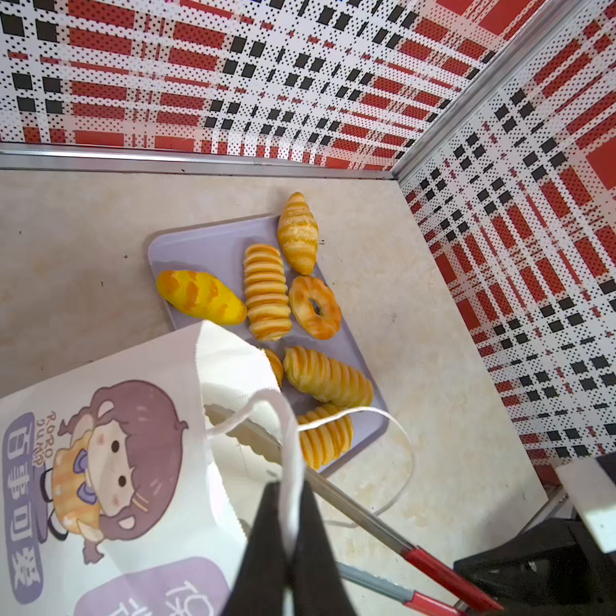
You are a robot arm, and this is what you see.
- Length of the straight line joining the croissant at pixel <298, 225> and the lilac tray at pixel <206, 249>? A rough figure will do. Don't use digits.
- One hundred fifty-one millimetres.
- Work out how long the croissant at pixel <298, 225> is. A rough figure will do. Don't use digits.
- One hundred thirty-three millimetres.
- I'm curious how wide the croissant at pixel <298, 225> is. A rough figure will do. Don't use digits.
- Sixty-six millimetres.
- Range to the lilac tray? A rough figure will do. Don't use digits.
- Five hundred twenty-four millimetres.
